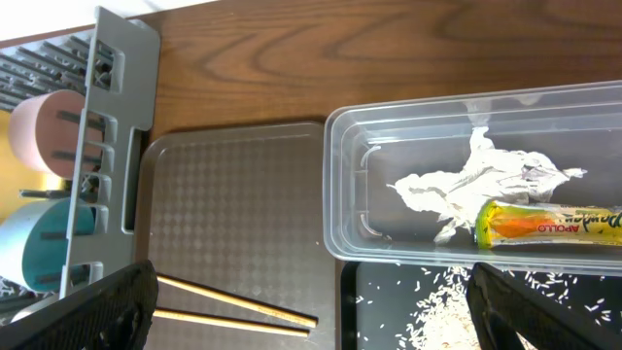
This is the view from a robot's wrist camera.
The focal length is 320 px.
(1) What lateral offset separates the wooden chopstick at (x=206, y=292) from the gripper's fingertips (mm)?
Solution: Left: 133 millimetres
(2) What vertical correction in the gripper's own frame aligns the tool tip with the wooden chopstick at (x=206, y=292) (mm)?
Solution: Down: 237 millimetres
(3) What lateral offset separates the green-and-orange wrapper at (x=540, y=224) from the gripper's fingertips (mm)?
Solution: Right: 208 millimetres
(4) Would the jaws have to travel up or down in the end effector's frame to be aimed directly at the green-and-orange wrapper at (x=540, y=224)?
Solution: Down
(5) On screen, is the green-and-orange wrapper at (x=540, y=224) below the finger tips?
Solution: No
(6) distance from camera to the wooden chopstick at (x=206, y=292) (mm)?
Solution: 407 millimetres
